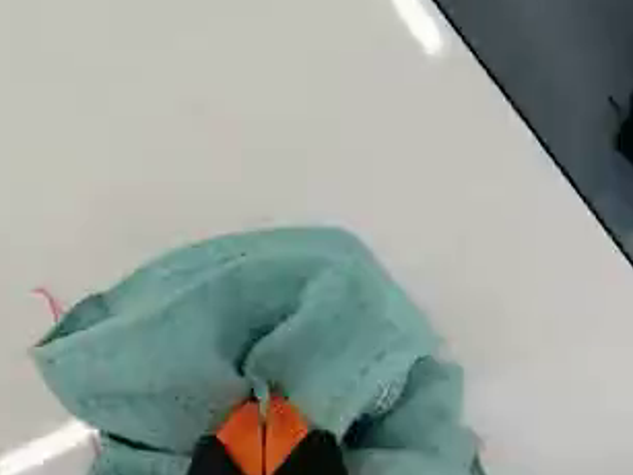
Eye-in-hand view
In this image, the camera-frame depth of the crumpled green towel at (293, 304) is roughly 180 mm.
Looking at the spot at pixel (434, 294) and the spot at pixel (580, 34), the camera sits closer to the spot at pixel (434, 294).
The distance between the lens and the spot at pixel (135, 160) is 257 mm.
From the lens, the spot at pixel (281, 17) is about 277 mm away.
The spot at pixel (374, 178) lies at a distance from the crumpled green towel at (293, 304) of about 86 mm.
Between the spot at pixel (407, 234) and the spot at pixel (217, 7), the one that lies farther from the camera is the spot at pixel (217, 7).
